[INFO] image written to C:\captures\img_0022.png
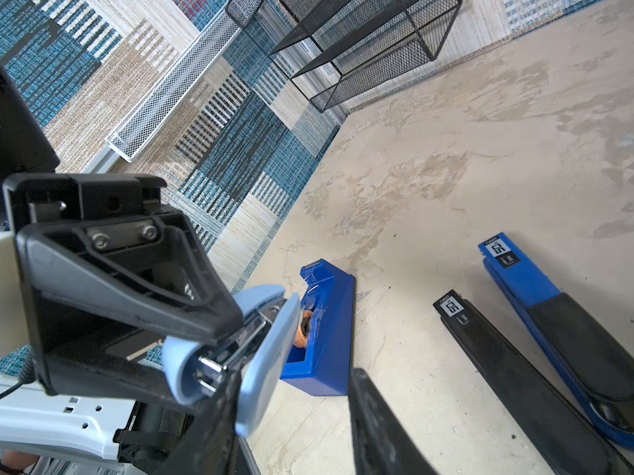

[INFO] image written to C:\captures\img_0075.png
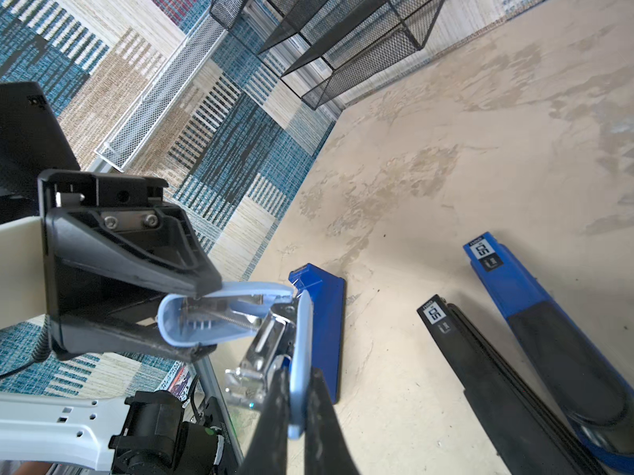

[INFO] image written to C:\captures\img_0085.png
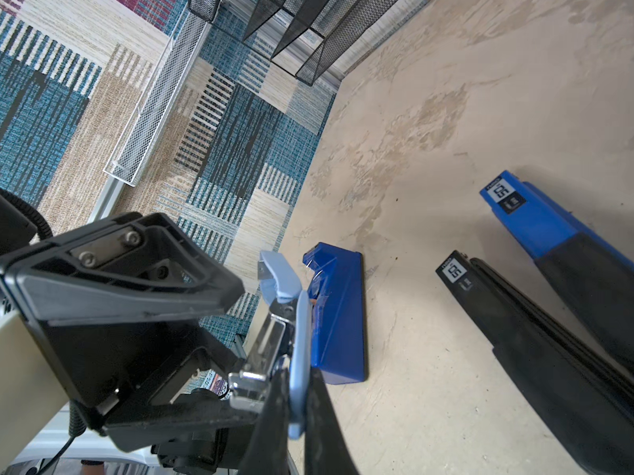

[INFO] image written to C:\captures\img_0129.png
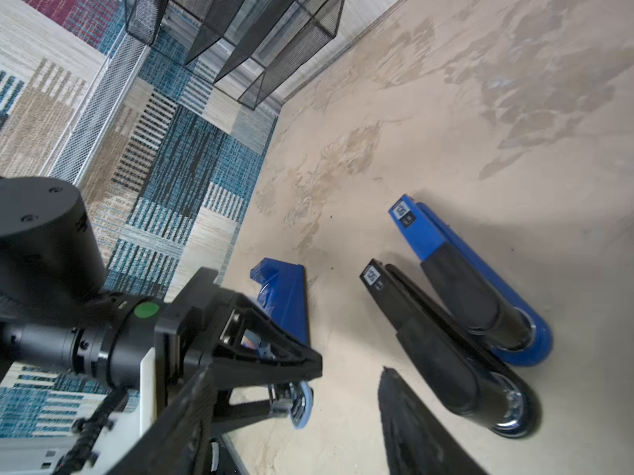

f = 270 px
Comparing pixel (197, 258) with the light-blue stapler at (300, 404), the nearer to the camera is the light-blue stapler at (300, 404).
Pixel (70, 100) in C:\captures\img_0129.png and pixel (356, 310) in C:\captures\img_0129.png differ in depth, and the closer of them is pixel (356, 310) in C:\captures\img_0129.png.
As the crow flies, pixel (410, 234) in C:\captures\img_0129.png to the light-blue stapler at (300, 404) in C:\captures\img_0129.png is 150 mm.
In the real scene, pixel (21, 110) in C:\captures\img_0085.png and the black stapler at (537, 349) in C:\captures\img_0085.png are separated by 834 mm, point to point.
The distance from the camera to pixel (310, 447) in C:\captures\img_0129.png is 291 mm.
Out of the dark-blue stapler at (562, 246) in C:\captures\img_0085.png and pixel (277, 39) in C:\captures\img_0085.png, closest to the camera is the dark-blue stapler at (562, 246) in C:\captures\img_0085.png.
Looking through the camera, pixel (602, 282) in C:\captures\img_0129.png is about 175 mm away.
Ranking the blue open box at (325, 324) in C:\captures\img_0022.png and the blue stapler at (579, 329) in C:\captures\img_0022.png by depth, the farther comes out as the blue open box.
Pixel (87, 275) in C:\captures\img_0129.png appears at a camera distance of 152 mm.
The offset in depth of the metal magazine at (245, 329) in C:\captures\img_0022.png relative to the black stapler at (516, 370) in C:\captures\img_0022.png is -78 mm.
